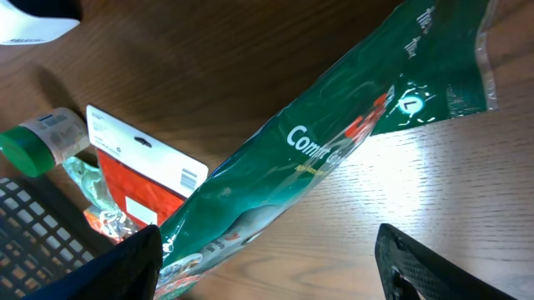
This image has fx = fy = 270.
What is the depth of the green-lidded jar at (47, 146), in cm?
34.4
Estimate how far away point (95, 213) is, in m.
0.51
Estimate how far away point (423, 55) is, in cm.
16.7
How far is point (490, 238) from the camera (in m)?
0.23
